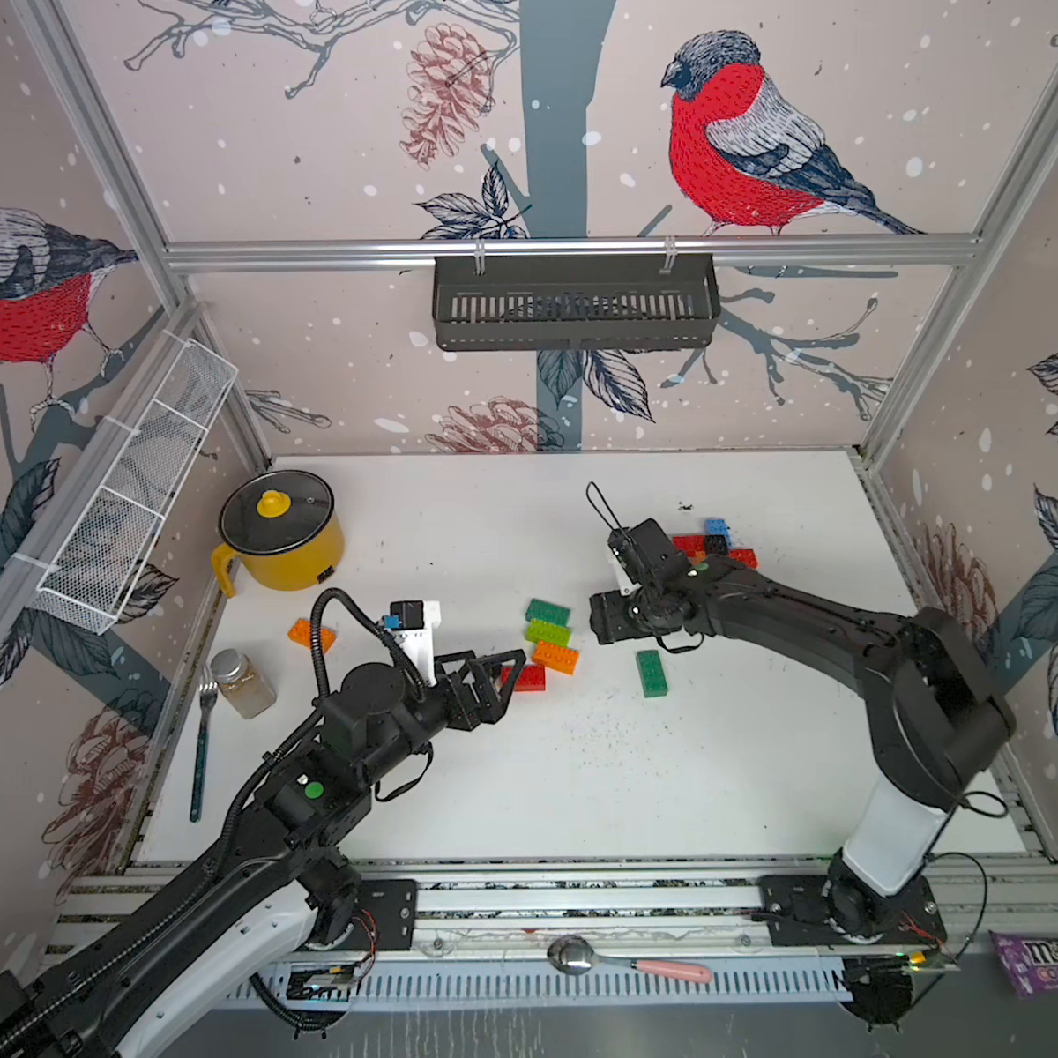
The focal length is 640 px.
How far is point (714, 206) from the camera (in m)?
0.93
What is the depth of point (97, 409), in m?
0.82
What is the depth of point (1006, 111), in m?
0.82
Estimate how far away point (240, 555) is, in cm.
94.7
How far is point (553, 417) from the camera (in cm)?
122.4
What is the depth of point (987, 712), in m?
0.50
